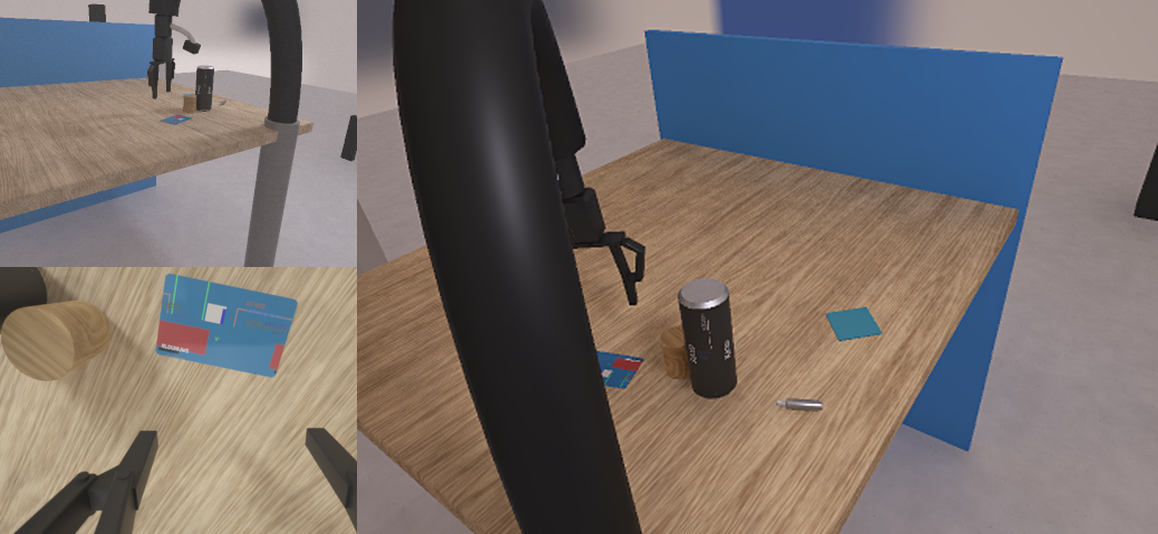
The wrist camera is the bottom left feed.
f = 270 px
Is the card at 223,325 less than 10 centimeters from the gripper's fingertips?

yes

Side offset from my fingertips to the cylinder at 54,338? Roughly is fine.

0.09 meters left, more or less.

